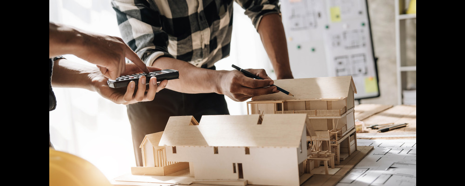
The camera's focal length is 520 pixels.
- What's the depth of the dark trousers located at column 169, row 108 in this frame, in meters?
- 1.816m or so.
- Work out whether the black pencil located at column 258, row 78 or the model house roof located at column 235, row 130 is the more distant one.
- That would be the black pencil.
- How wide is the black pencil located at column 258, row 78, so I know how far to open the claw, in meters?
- I'd estimate 0.007m.
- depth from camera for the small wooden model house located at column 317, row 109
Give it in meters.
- Around 1.330m.
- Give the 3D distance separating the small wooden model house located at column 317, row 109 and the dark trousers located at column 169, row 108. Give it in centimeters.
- It's about 65.6cm.
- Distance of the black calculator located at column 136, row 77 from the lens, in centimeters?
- 123.4cm or so.
